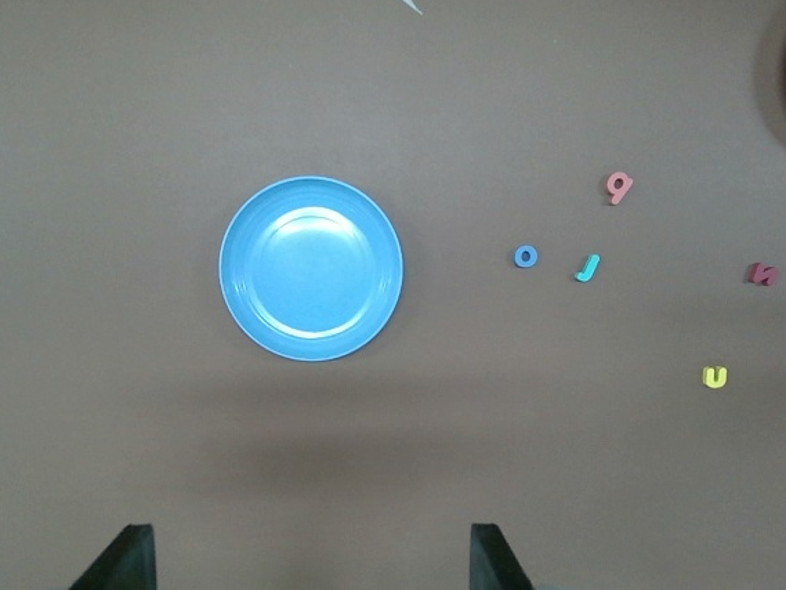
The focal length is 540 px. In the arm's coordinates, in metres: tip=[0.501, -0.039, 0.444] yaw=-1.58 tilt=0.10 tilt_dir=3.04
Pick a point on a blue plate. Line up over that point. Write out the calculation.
Blue plate: pixel (311, 268)
Spot straight below the gripper: (342, 314)
Gap right in the picture ≈ -0.032 m
Gap up in the picture ≈ 0.052 m
Picture right, in the arm's axes = (cos(yaw), sin(yaw)) = (cos(-1.58), sin(-1.58)) = (-0.009, -1.000)
Picture up, in the arm's axes = (-sin(yaw), cos(yaw)) = (1.000, -0.009)
Move = gap right · picture right + gap up · picture up = -0.032 · (-0.009, -1.000) + 0.052 · (1.000, -0.009) = (0.052, 0.032) m
Target = tip + move = (0.501, -0.039) + (0.052, 0.032) = (0.553, -0.007) m
Length of the move = √(0.052² + 0.032²) = 0.061 m
Lined up before moving (within 0.02 m)? 0.061 ≥ 0.02, so no
